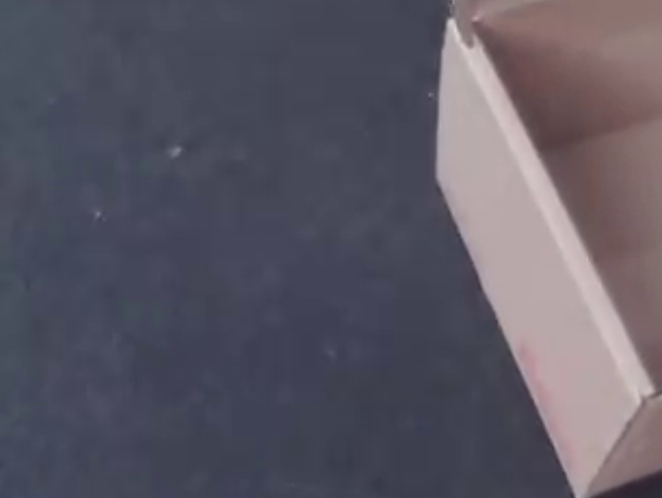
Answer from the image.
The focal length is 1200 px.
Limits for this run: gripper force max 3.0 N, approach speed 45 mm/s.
Find the depth of the box seen at (541,330). Answer: 34.5 cm
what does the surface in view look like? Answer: dark blue-grey with a few light specks
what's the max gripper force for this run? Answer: 3.0 N
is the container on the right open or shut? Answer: It's open, with part of the inside visible.
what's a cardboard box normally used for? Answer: storing or shipping things
Compute the norm of the vector from the box seen at (541,330) to point (444,395). Answer: 4.8 cm
